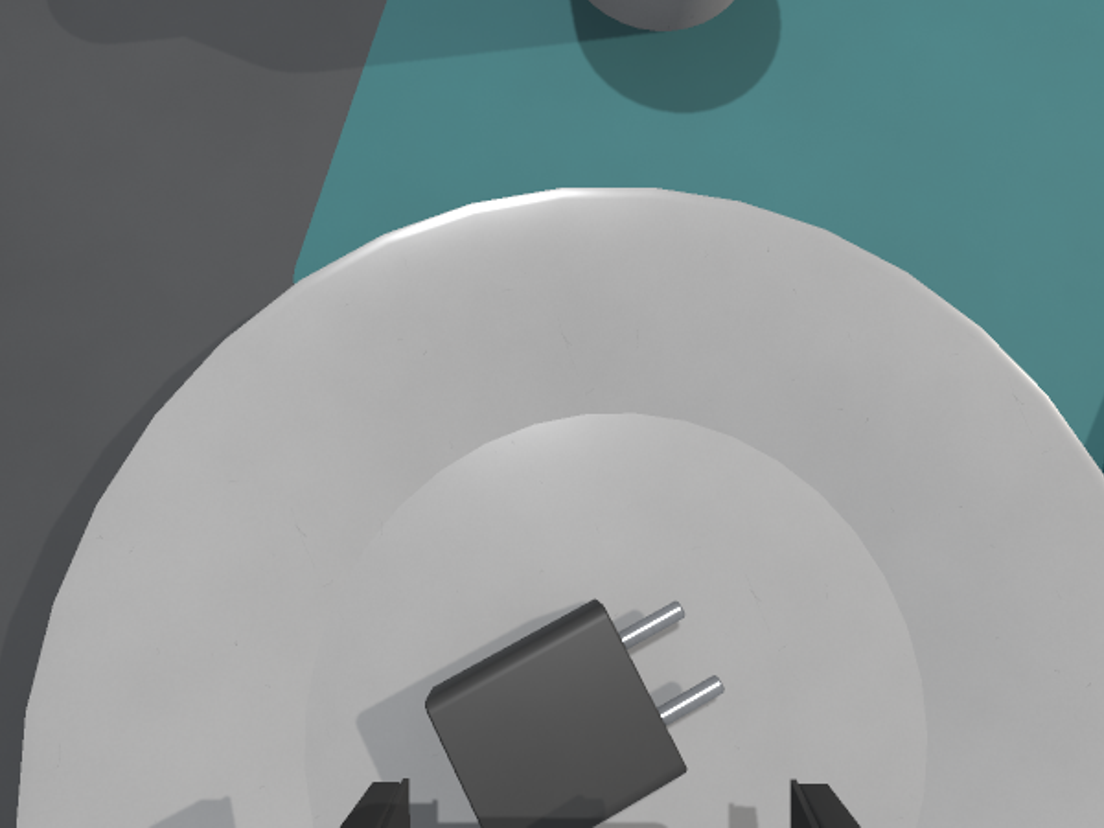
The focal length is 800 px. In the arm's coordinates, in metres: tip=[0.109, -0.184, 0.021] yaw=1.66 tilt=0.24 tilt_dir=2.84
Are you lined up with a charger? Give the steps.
Charger: at (562, 724)
Going straight down, the gripper lands at: (583, 754)
Error right in the image ≈ -0.005 m
Error up in the image ≈ 0.005 m
Image right, in the arm's axes = (cos(yaw), sin(yaw)) = (cos(1.66), sin(1.66)) = (-0.089, 0.996)
Image up, in the arm's axes = (-sin(yaw), cos(yaw)) = (-0.996, -0.089)
Move = error right * image right + error up * image up = -0.005 * (-0.089, 0.996) + 0.005 * (-0.996, -0.089) = (-0.005, -0.005) m
Goal = tip + move = (0.109, -0.184) + (-0.005, -0.005) = (0.104, -0.189) m
Length of the move = sqrt((-0.005)^2 + (-0.005)^2) = 0.007 m
Lined up (within 0.02 m)? 0.007 < 0.02, so yes
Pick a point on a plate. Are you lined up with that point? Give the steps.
Plate: at (635, 479)
Going straight down, the gripper lands at: (583, 754)
Error right in the image ≈ 0.015 m
Error up in the image ≈ 0.060 m
Image right, in the arm's axes = (cos(yaw), sin(yaw)) = (cos(1.66), sin(1.66)) = (-0.089, 0.996)
Image up, in the arm's axes = (-sin(yaw), cos(yaw)) = (-0.996, -0.089)
Move = error right * image right + error up * image up = 0.015 * (-0.089, 0.996) + 0.060 * (-0.996, -0.089) = (-0.061, 0.010) m
Goal = tip + move = (0.109, -0.184) + (-0.061, 0.010) = (0.048, -0.174) m
Length of the move = sqrt((-0.061)^2 + 0.010^2) = 0.062 m
Lined up (within 0.02 m)? 0.062 >= 0.02, so no
